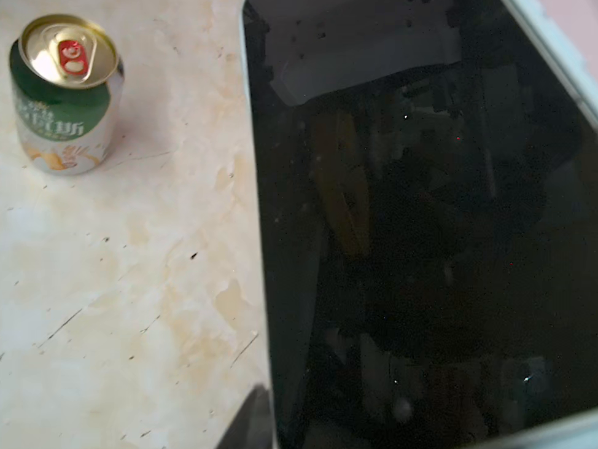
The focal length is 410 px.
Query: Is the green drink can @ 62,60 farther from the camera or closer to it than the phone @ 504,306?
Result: Farther
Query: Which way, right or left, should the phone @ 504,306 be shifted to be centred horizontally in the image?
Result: Left
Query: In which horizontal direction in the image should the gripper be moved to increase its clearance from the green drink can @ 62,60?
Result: Right
